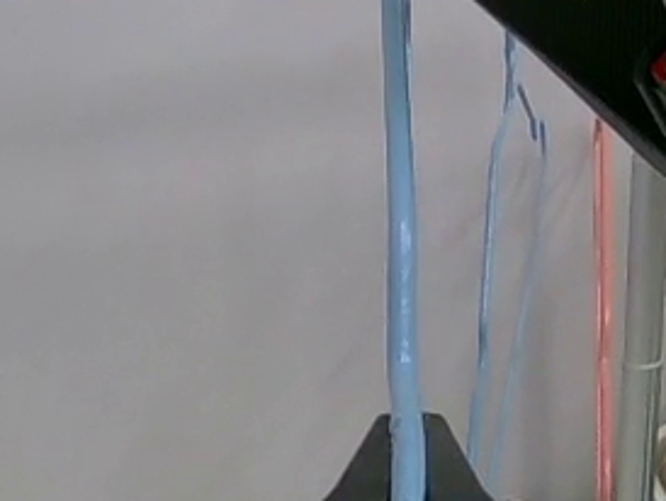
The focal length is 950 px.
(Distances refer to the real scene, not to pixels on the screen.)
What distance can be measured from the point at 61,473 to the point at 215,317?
0.167m

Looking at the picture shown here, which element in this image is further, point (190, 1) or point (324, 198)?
point (324, 198)

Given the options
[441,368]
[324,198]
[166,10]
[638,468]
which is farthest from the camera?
[441,368]

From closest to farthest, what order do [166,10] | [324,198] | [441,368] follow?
[166,10] → [324,198] → [441,368]

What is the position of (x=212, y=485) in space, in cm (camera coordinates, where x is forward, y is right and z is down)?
(74.3, -9.3, 18.4)

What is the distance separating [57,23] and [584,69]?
47.9cm

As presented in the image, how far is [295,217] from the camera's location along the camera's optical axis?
68.0 cm

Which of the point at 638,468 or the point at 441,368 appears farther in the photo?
the point at 441,368

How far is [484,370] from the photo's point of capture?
748mm

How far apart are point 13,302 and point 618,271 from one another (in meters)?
0.450

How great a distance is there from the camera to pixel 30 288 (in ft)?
2.187

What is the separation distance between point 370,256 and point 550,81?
180mm

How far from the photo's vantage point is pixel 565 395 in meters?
0.772

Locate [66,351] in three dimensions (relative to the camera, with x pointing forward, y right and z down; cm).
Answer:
(68.6, -18.7, 7.2)

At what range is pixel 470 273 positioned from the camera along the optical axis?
0.718m

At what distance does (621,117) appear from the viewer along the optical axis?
7.51 inches

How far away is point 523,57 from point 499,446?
31.8 cm

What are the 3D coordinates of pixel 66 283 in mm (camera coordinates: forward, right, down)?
(669, -181, 24)

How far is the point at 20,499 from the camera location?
0.719 metres

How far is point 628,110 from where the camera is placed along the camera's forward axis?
0.625ft

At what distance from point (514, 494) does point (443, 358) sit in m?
0.154

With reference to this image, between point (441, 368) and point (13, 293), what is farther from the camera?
point (441, 368)

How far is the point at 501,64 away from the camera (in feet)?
2.189
